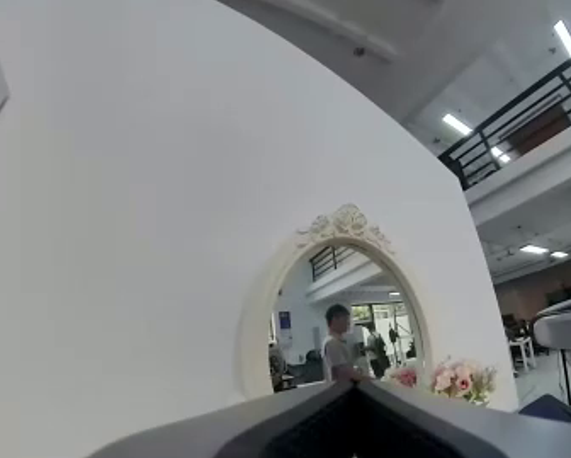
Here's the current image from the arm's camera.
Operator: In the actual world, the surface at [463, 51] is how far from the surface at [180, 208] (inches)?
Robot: Around 197.9 inches
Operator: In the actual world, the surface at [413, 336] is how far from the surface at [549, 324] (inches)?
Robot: Around 23.1 inches
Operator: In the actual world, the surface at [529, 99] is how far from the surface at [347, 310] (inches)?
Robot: Around 149.5 inches
